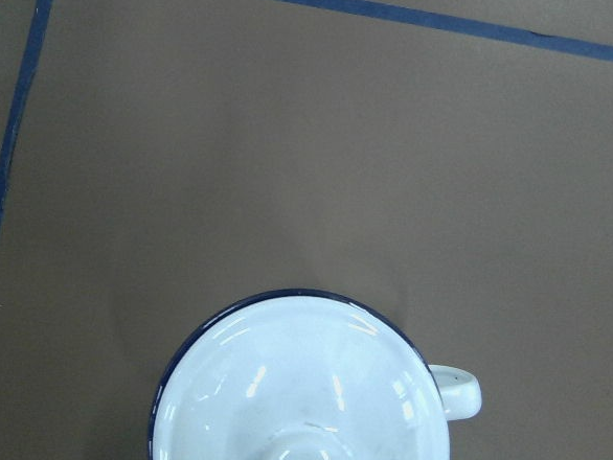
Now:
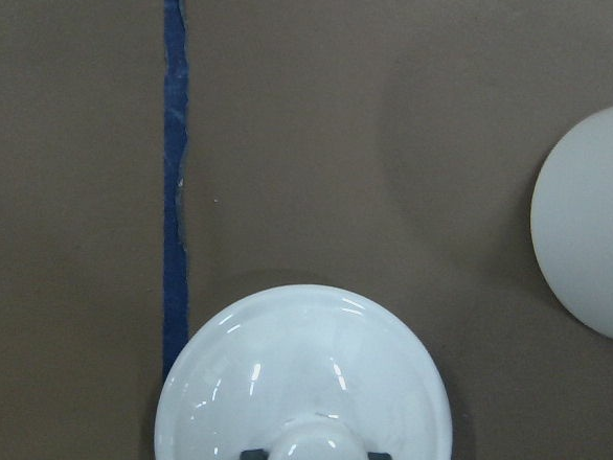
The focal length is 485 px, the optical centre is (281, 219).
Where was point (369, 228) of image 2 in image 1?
[101, 344]
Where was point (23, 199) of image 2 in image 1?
out of view
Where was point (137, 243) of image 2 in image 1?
out of view
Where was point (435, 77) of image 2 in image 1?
[172, 246]
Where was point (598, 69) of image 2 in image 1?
[295, 260]
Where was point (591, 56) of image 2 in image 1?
[291, 250]
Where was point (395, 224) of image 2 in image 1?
[121, 345]
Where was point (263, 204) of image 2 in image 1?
[31, 314]
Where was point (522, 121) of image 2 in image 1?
[228, 288]
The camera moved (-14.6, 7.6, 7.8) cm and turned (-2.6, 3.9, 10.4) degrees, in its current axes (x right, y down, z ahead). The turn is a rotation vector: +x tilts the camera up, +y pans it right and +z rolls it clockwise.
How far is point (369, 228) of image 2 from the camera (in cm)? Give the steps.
Same point in image 1: (101, 344)
Lens distortion: small
Without the rotation = (101, 344) rotated by (2.6, -3.9, -10.4) degrees = (89, 358)
Shift in x = 89 - 369 = -280 px
Pixels from centre = 89 - 281 = -192 px
Depth = (focal length · move right - pixels from centre · move ahead) / shift = (485 · (-14.6) - (-192) · 7.8) / (-280) = (-7081 - (-1497.6)) / (-280) = -5583.4 / (-280) = 19.9 cm
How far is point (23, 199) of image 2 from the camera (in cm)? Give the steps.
Same point in image 1: out of view, so can't triangulate
Depth by eye ≈ 19.0 cm
